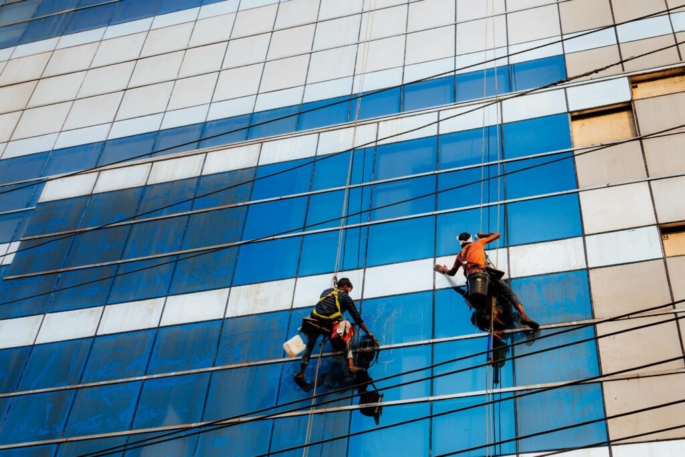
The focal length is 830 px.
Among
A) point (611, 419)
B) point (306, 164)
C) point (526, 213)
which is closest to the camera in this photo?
point (611, 419)

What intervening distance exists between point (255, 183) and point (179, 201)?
221 centimetres

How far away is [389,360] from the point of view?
1697 centimetres

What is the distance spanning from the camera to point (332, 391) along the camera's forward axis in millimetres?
16844

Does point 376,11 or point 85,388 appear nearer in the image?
point 85,388

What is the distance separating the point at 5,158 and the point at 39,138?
131 cm

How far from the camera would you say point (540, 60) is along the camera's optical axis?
69.1ft

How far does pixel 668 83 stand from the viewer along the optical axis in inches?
758

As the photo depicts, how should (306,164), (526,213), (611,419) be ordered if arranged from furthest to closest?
(306,164)
(526,213)
(611,419)

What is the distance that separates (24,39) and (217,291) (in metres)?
16.3

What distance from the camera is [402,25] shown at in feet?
77.9

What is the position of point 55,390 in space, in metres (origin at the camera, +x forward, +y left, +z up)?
(19.41, 6.72, -3.79)

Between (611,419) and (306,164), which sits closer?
(611,419)

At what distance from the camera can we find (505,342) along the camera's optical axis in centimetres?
1628

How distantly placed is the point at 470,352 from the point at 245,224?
7.19m

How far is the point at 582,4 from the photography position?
21672 mm

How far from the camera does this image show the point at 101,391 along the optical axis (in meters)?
19.0

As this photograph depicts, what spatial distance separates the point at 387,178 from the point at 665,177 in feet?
20.8

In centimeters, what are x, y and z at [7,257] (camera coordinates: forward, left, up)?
(2341, 946, -81)

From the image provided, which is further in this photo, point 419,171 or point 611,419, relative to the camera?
point 419,171

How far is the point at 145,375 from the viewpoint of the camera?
61.9 feet

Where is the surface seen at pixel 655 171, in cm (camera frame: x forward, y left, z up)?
(1752, -661, 120)

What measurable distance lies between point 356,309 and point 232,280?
12.7ft
